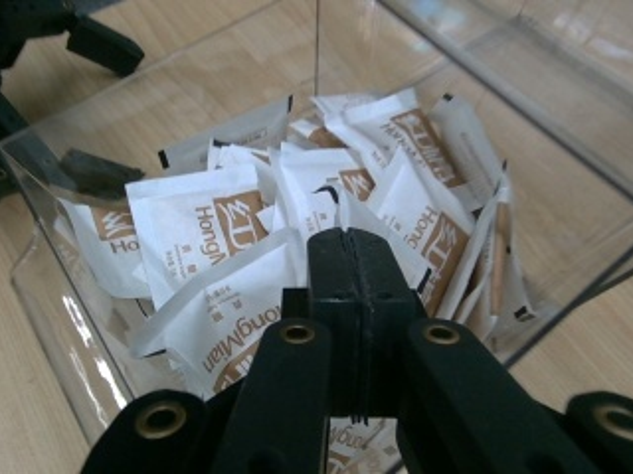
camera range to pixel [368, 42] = 187 millimetres.
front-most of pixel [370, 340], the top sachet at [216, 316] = Pixel [370, 340].
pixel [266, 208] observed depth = 164 millimetres.
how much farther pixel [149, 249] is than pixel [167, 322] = 27 millimetres.
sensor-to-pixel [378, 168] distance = 173 millimetres.
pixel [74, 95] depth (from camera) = 271 millimetres.
